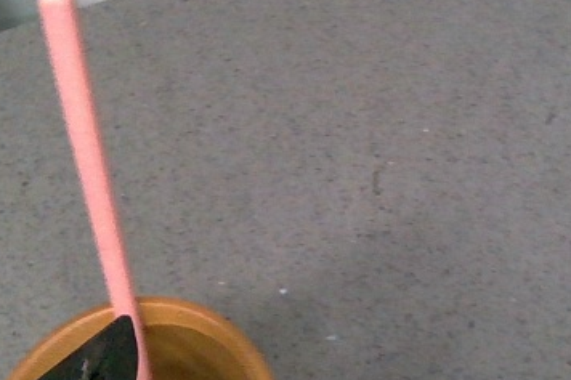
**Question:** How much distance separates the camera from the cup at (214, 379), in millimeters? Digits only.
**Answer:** 237

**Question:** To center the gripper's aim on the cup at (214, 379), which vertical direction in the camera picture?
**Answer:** down

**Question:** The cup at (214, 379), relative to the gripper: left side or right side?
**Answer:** left

